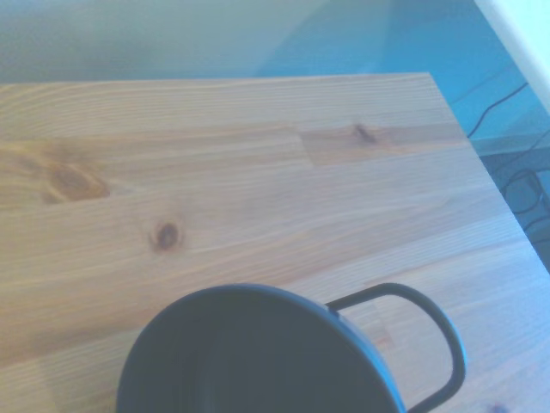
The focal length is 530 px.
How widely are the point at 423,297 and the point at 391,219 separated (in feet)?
0.207

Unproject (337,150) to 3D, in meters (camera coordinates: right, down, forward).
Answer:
(0.049, -0.046, 0.407)

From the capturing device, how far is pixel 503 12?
0.557 meters

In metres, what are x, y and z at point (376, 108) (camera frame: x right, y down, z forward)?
(0.088, -0.085, 0.449)

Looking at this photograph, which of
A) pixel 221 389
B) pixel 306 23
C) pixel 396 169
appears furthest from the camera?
pixel 306 23

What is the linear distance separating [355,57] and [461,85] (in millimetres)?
306

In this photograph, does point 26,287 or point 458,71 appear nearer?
point 26,287

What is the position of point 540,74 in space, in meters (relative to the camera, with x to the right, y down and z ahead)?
(0.275, -0.139, 0.549)

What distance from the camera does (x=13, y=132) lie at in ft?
1.007

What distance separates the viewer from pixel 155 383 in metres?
0.240

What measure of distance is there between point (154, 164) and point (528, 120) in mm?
1160

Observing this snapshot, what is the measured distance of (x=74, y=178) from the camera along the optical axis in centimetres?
30.8

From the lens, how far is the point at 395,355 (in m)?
0.337

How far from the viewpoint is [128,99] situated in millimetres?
351

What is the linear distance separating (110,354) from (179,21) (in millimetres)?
429

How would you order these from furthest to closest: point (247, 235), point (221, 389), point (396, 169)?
1. point (396, 169)
2. point (247, 235)
3. point (221, 389)

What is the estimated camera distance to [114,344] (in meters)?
0.270

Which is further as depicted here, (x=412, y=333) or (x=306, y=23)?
(x=306, y=23)

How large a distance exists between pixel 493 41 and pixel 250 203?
72.5 centimetres

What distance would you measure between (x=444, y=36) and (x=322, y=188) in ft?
1.841

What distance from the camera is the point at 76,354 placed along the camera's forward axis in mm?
260

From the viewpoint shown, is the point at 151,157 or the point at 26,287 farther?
the point at 151,157

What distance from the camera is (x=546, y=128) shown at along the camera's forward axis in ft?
4.350
